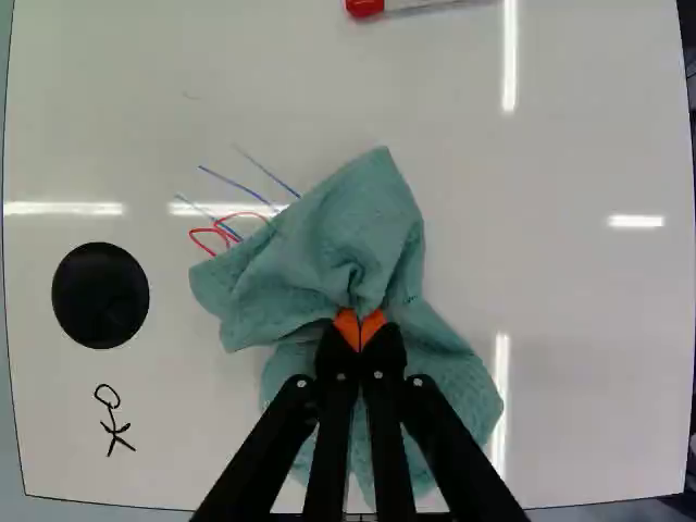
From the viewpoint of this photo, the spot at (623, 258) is 8.2in away.
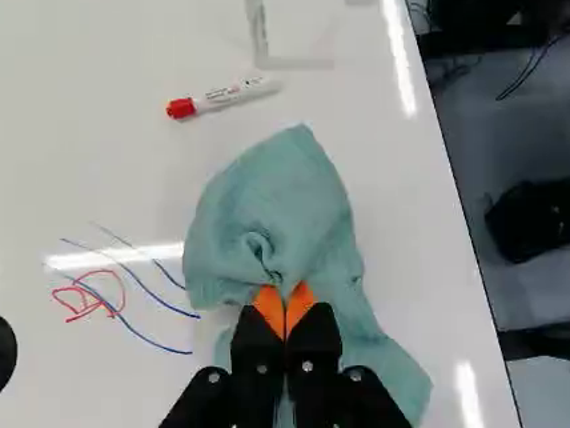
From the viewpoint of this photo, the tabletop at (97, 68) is 14.8in away.
